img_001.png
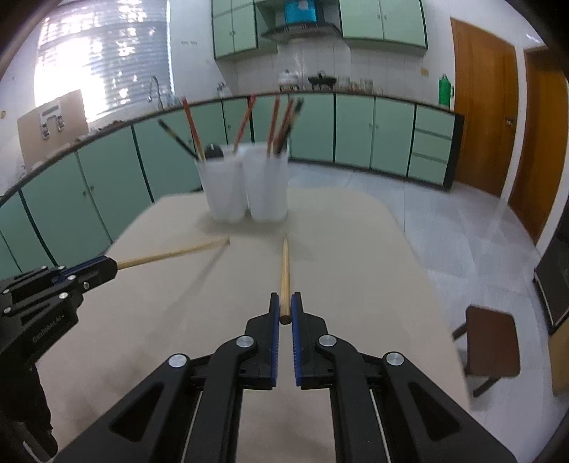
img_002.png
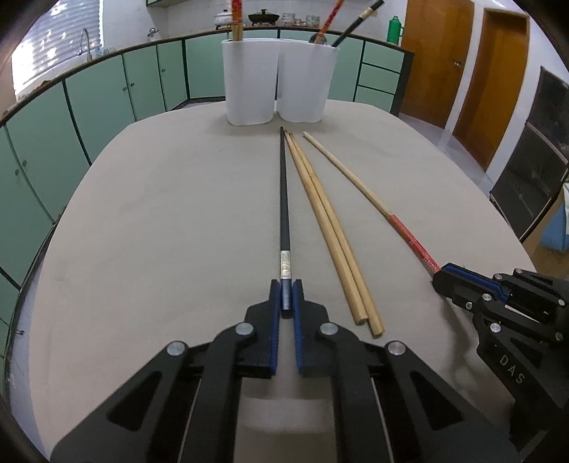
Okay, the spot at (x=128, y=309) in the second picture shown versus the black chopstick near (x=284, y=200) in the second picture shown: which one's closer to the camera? the spot at (x=128, y=309) in the second picture shown
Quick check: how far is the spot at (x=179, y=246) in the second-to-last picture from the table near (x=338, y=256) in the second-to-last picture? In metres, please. Best guess: 0.25m.
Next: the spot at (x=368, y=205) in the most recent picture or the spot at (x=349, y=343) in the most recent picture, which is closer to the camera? The spot at (x=349, y=343) in the most recent picture sits closer.
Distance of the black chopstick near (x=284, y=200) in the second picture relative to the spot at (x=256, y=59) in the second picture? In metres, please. Best guess: 0.18m.
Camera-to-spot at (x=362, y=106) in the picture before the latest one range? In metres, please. Roughly 1.55m from the viewpoint.
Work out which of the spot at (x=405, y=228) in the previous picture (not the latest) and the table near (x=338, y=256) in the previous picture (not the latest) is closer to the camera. Should be the table near (x=338, y=256) in the previous picture (not the latest).
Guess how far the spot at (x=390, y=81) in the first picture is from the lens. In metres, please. The camera is 1.63m from the spot at (x=390, y=81) in the first picture.
